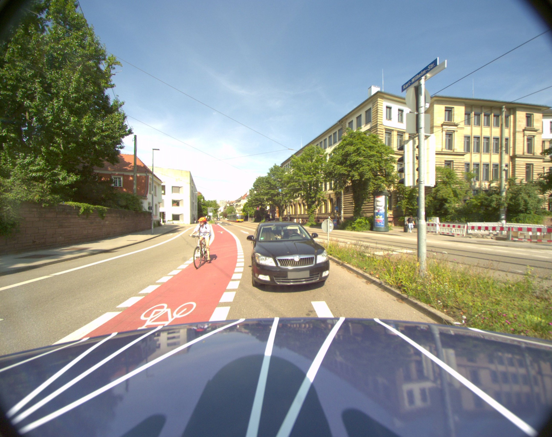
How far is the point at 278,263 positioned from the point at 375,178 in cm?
2171

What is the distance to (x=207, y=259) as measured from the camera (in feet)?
22.4

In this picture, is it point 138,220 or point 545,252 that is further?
point 138,220

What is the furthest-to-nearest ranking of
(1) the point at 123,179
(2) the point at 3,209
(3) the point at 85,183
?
(1) the point at 123,179 → (3) the point at 85,183 → (2) the point at 3,209

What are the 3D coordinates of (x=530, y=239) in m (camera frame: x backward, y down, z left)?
(-13.90, 1.34, -18.16)

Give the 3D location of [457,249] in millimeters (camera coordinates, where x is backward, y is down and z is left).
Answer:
(-10022, 1503, -9331)

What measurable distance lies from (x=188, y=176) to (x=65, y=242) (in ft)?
137

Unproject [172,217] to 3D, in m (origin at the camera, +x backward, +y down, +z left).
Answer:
(-48.59, -0.87, 26.19)

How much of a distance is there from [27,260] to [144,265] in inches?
211

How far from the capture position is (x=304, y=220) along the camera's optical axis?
165 ft

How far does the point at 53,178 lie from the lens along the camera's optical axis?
12.9 metres

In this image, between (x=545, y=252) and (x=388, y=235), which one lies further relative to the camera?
(x=388, y=235)

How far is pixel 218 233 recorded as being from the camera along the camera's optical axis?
2167 centimetres

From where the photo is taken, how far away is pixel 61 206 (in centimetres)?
1100

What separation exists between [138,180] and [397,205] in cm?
3661

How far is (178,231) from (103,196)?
9.71 meters

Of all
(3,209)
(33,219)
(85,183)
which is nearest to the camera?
(3,209)

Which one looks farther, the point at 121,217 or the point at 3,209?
the point at 121,217

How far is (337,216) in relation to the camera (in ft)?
122

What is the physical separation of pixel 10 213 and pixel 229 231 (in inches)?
638

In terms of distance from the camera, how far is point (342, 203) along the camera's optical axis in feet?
113

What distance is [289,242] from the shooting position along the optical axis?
533 cm

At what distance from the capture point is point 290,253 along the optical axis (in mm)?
4189
